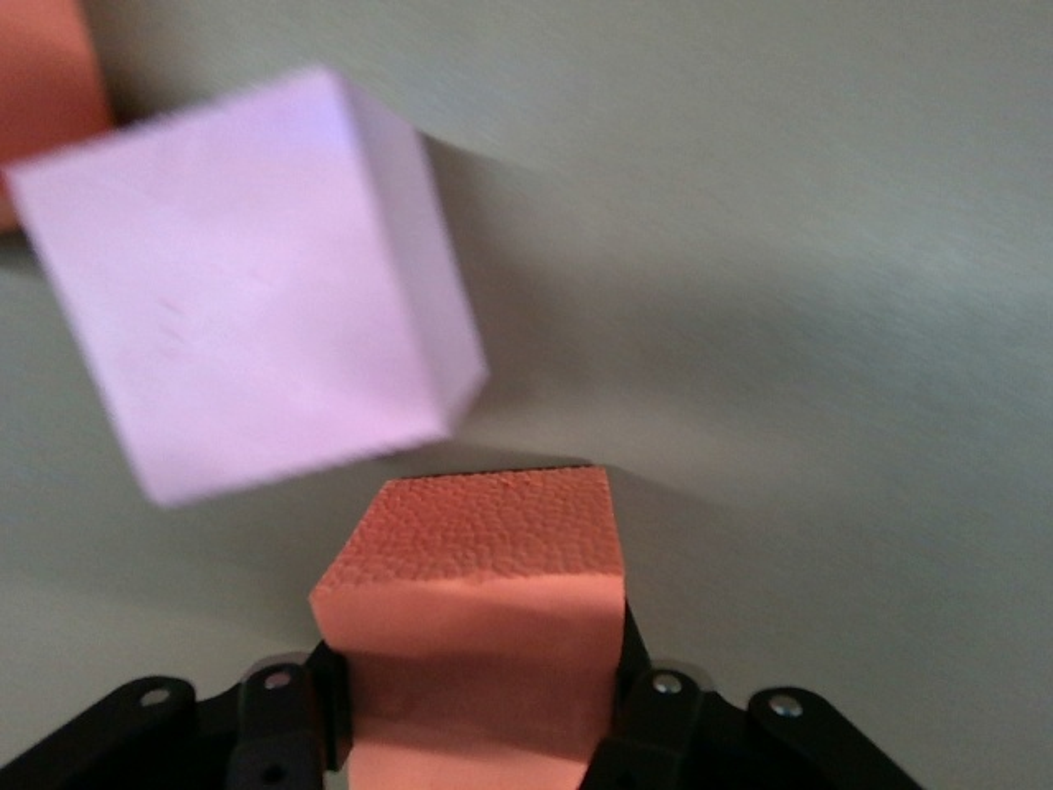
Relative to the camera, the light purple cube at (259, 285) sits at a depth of 10.9 cm.
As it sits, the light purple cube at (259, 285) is 5.9 cm tall.
